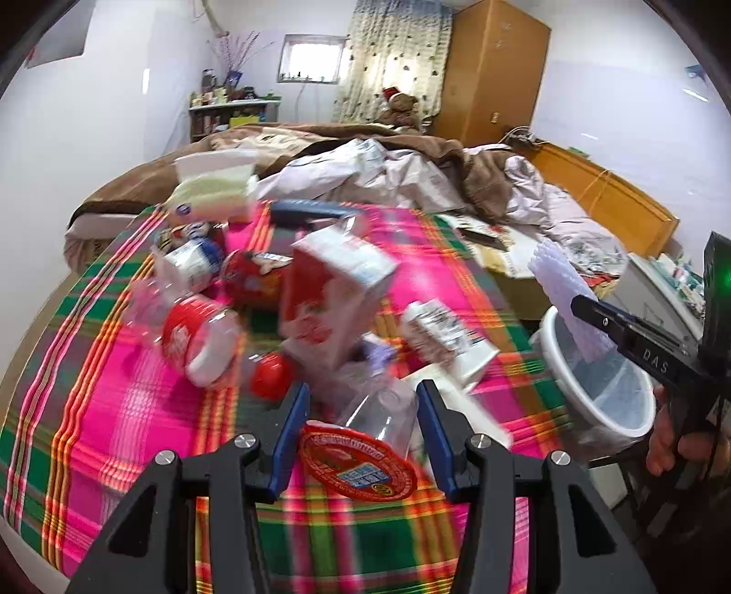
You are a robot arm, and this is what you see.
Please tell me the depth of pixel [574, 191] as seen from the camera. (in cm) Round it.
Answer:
113 cm
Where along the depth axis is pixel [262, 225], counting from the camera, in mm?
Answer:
381 mm
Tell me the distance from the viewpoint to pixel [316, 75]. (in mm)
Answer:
1856 mm
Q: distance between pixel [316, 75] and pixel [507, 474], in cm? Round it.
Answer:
290 cm
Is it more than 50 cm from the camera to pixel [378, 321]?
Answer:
No
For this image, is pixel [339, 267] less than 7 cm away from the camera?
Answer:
No
